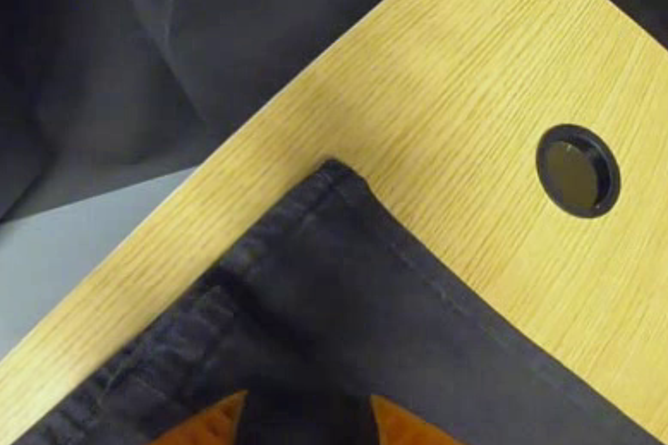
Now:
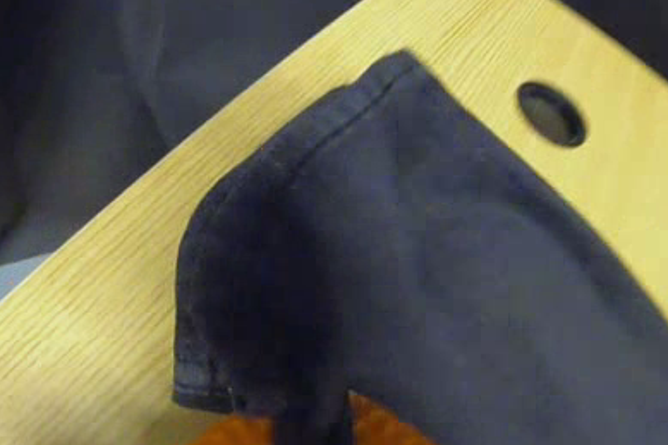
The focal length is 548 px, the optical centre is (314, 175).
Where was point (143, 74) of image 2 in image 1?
[159, 41]
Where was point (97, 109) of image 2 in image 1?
[108, 67]
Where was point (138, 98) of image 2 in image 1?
[159, 60]
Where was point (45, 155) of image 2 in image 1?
[62, 111]
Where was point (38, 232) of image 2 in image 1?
[64, 176]
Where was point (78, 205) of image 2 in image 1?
[99, 151]
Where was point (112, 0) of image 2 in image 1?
out of view
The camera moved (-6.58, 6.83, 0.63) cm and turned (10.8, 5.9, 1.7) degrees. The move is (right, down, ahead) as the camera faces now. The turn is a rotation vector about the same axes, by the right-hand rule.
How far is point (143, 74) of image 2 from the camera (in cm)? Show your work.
In image 1: (159, 41)
Lens distortion: too large to triangulate
Estimated depth ≈ 63.0 cm
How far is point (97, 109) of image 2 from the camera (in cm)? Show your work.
In image 1: (108, 67)
Lens distortion: too large to triangulate
Estimated depth ≈ 64.2 cm
